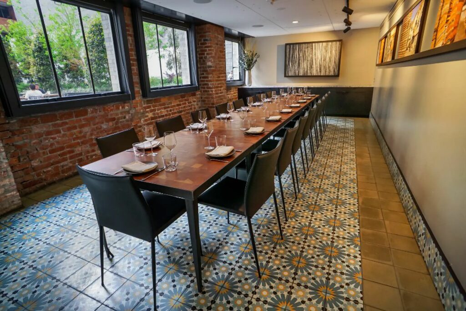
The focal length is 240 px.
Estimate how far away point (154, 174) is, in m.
1.606
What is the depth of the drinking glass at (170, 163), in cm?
169.4
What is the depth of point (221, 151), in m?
1.863
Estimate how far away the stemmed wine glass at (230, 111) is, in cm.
356.0
